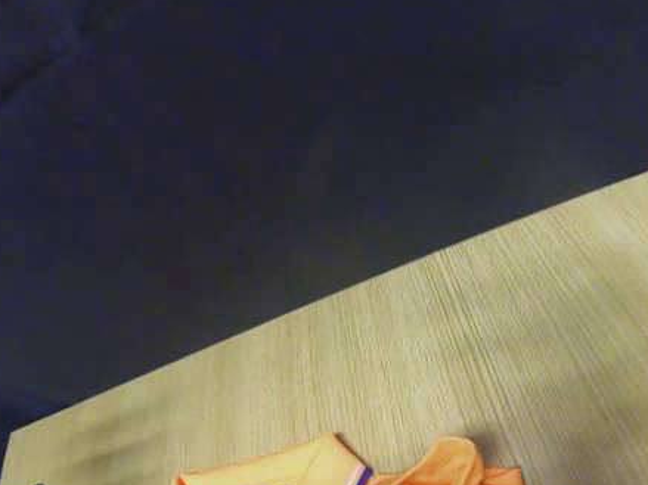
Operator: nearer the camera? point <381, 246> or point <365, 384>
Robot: point <365, 384>
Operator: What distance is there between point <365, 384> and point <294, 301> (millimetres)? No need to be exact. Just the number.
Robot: 117
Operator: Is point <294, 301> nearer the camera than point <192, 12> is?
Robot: no
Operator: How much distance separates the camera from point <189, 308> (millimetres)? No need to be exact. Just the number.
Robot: 395
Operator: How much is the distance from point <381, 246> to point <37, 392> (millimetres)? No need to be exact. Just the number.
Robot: 453
